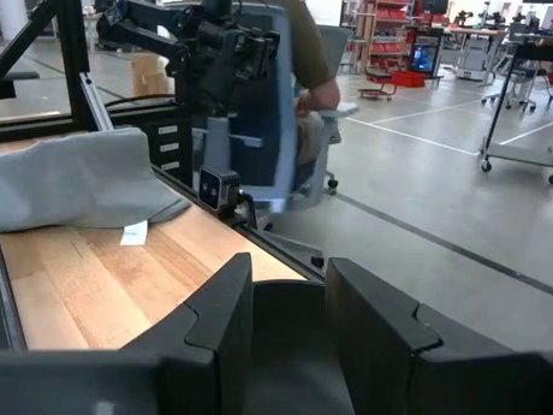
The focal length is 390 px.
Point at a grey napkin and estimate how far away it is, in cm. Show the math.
Position in the image: (78, 181)
Endpoints: (76, 135), (88, 226)
Span in pixels = sqrt((88 - 76)^2 + (226 - 135)^2) = 92 px
Actual span ≈ 10.1 cm
Depth = focal length * actual span / span in pixels = 390 * 10.1 / 92 = 42.8 cm
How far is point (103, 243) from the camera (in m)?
0.411
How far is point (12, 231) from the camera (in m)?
0.420
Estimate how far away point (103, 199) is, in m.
0.437
